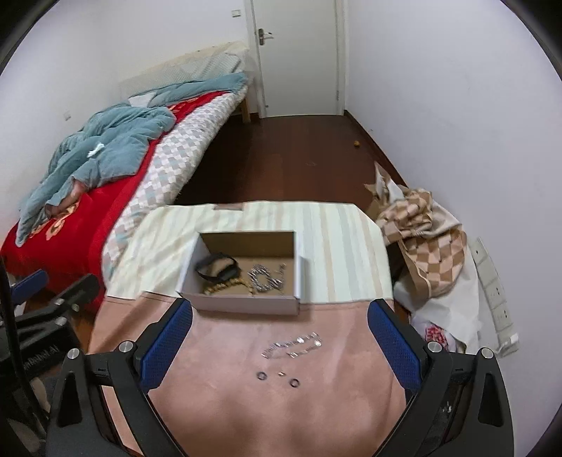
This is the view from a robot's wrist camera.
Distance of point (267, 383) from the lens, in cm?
about 27 cm

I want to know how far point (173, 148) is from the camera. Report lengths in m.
about 0.74 m

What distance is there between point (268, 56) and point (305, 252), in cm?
about 218 cm

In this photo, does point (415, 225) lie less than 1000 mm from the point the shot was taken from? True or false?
true

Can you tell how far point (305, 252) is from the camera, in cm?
about 41 cm

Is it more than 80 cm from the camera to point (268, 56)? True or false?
true

